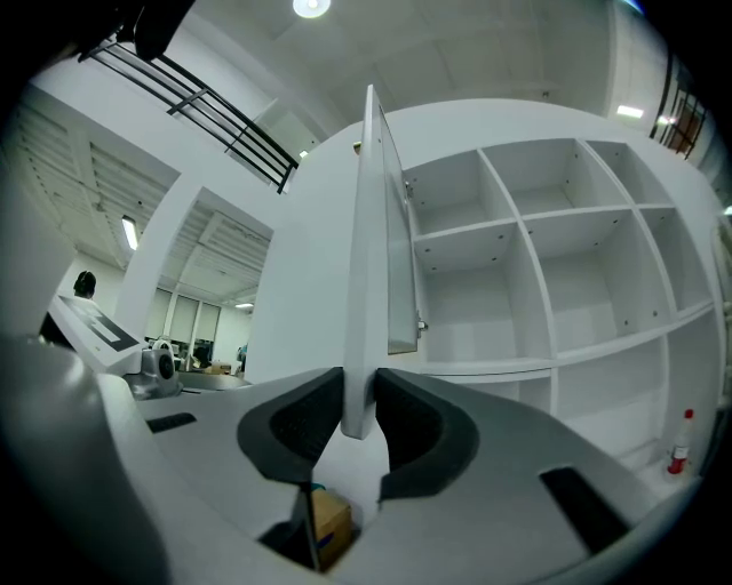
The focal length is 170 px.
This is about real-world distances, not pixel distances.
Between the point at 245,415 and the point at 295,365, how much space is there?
3.084ft

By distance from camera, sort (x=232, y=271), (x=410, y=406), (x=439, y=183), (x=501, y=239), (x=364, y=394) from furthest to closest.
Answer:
(x=232, y=271), (x=439, y=183), (x=501, y=239), (x=364, y=394), (x=410, y=406)

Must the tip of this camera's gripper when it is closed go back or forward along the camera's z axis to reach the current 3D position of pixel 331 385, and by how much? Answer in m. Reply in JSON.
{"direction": "back", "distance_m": 0.020}

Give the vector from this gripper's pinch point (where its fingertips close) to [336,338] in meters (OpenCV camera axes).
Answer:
(-0.123, 0.180, 0.656)

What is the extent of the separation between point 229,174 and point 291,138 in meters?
2.858

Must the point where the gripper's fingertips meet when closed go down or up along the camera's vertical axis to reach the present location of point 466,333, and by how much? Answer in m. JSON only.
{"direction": "down", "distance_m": 0.093}

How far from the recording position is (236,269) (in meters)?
2.686

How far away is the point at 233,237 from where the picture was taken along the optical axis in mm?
1951

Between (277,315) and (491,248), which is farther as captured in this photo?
(277,315)

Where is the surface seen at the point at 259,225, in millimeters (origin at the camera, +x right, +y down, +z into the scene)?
(-1048, -611, 1497)

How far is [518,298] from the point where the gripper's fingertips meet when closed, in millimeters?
502

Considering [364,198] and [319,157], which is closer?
[364,198]

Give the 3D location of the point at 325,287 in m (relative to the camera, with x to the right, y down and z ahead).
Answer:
(-0.213, -0.001, 0.904)

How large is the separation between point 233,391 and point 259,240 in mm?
2539

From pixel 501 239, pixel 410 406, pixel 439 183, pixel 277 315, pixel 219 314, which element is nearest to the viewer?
pixel 410 406

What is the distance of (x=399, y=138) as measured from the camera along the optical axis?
3.343ft

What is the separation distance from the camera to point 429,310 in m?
0.582

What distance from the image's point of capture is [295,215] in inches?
55.70

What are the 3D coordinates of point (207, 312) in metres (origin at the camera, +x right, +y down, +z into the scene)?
(-5.446, 0.864, 4.719)

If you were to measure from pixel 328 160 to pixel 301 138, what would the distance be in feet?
8.647

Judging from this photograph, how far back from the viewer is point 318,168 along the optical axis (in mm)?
1569

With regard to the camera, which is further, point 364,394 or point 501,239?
point 501,239

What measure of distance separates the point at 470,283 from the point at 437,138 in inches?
38.06

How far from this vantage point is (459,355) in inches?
19.19

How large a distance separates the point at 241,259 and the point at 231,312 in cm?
431.0

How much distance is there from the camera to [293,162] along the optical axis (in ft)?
6.709

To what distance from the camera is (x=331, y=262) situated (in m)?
0.945
